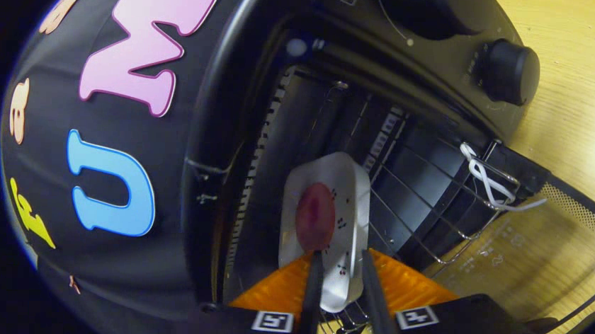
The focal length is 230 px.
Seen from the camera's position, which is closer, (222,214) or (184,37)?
(222,214)

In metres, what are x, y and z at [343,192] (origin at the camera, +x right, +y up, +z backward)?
(0.033, -0.022, -0.168)

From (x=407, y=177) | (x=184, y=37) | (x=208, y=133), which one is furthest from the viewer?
(x=184, y=37)

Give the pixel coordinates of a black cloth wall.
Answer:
[137,269]

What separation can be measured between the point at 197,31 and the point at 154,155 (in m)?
0.35

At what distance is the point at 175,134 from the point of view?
0.50 meters

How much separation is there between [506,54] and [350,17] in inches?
3.07

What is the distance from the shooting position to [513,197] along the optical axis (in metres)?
0.09

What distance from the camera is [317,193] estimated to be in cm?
20.5

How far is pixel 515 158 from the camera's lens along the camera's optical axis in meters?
0.09

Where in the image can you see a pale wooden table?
(590, 76)

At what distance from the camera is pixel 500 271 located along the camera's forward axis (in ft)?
0.35

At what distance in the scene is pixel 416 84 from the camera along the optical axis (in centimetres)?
6.7

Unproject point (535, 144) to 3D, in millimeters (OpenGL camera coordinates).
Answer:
(173, 17, -102)

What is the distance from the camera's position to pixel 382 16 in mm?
47

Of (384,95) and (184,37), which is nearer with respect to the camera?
(384,95)

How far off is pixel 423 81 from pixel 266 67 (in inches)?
2.06

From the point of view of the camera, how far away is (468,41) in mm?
57

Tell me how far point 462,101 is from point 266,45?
0.08 metres
